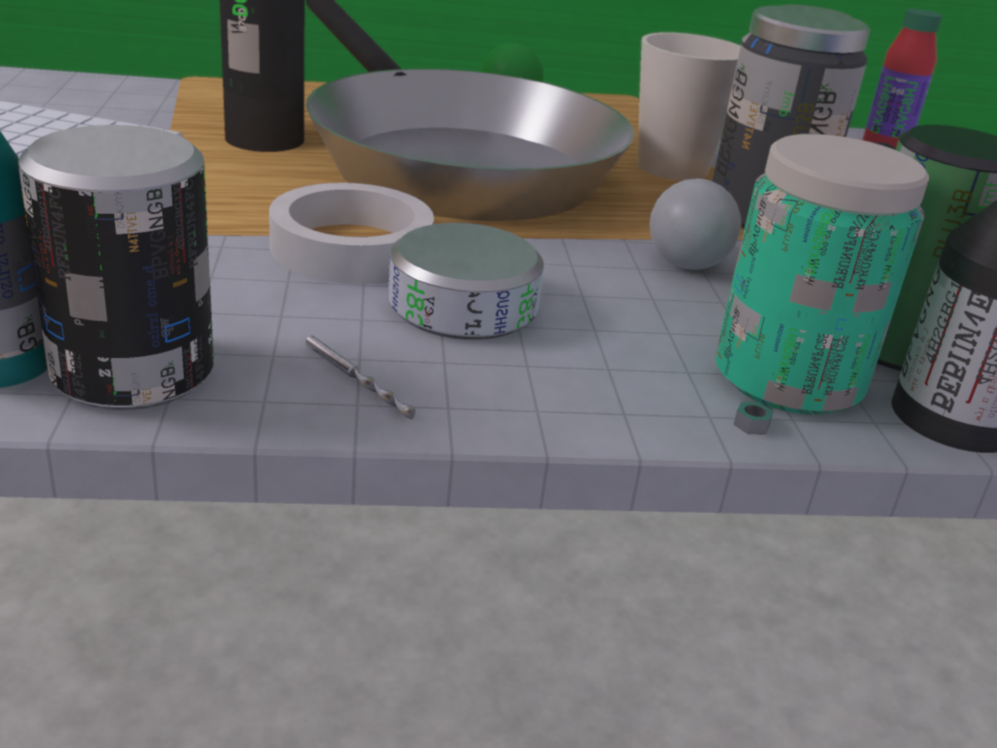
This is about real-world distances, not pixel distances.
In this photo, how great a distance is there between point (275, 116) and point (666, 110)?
29.3 centimetres

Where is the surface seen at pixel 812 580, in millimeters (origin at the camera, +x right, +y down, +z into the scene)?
(540, 356, 1777)

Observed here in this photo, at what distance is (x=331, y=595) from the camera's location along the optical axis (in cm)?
163.2

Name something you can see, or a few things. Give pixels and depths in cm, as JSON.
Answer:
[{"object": "pan", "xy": [463, 134], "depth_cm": 84.4}]

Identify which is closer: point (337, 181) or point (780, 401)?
point (780, 401)

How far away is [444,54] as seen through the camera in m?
3.82

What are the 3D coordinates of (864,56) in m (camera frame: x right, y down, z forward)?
(0.242, -0.210, 0.683)

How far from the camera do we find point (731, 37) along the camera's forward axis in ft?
12.64

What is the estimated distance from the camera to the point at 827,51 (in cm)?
66.1

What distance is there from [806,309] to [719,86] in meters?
0.34

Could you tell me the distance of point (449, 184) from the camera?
0.67 m

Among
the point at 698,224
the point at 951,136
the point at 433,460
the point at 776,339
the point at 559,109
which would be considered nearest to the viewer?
the point at 433,460

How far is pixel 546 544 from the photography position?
1.79 metres

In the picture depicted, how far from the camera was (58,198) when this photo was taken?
0.41 metres

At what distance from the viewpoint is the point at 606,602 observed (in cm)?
167.9

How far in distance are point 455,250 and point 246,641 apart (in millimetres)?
1128

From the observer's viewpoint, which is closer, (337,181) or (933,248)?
(933,248)

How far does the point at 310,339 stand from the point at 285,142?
303 millimetres
